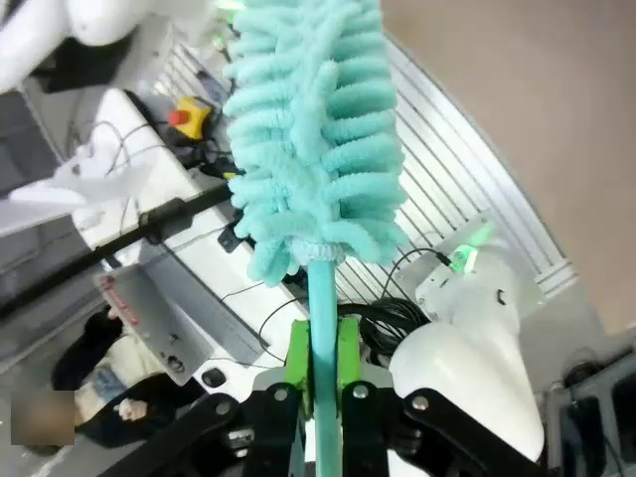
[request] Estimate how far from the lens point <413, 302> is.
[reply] about 77.1 centimetres
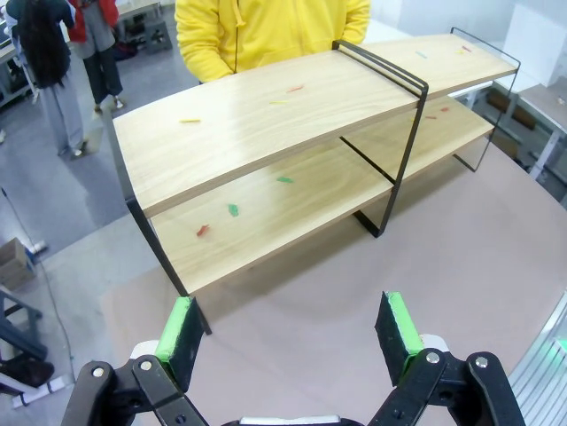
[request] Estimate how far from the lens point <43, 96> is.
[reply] about 179.2 centimetres
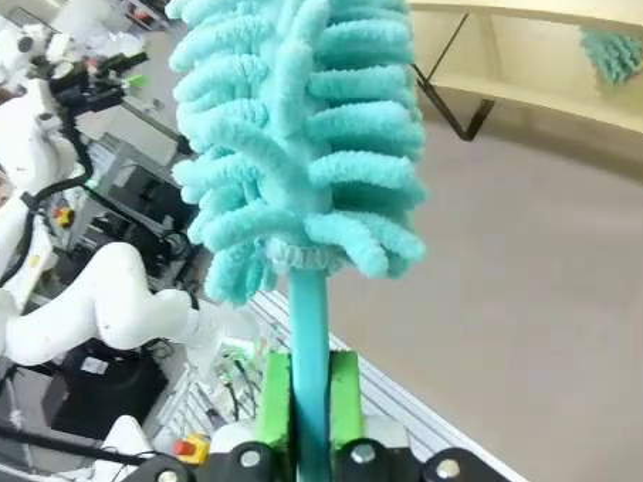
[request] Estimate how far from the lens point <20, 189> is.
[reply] about 84.3 centimetres
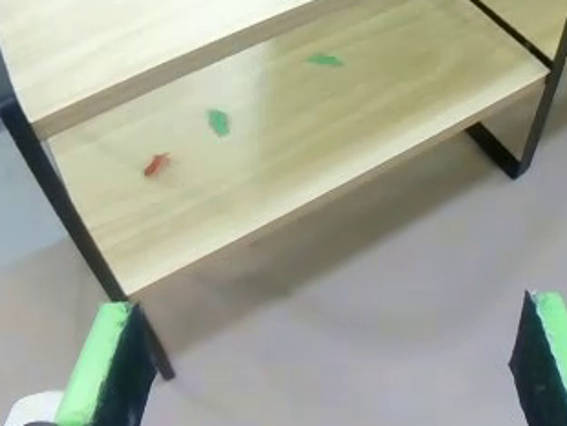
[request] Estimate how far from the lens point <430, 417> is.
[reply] about 54.7 centimetres
